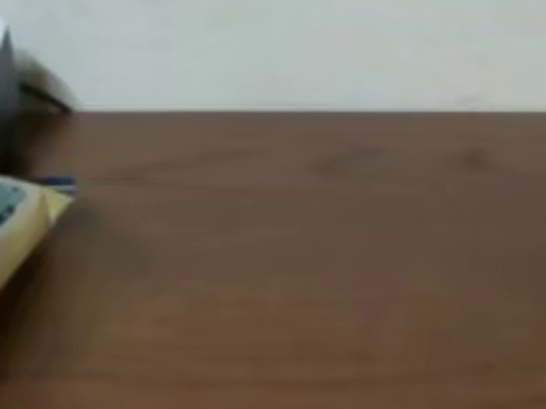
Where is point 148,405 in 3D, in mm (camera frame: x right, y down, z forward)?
(-52, 84, 347)

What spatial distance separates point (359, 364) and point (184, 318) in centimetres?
9.0

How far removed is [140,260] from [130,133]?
16.8cm

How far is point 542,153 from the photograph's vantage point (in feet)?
1.765

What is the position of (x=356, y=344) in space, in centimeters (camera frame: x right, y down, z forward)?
(3.9, 6.4, 37.5)

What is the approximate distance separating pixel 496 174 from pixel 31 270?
0.929 feet

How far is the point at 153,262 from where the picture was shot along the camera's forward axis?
1.455 feet

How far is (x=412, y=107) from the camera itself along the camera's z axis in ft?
1.990

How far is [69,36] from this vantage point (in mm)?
601

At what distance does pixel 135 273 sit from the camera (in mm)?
437

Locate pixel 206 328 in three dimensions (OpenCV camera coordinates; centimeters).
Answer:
(-3.1, 5.9, 39.1)

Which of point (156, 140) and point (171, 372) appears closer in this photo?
point (171, 372)

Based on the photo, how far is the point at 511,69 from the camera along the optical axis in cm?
58.7

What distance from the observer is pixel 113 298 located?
1.368ft

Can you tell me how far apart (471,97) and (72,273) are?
318 mm

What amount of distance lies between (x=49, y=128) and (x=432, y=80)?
27.9cm

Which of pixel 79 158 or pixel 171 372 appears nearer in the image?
pixel 171 372

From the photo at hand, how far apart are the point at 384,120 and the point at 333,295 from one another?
8.59 inches

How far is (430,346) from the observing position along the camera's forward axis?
1.215 ft

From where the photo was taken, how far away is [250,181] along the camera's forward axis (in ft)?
1.710
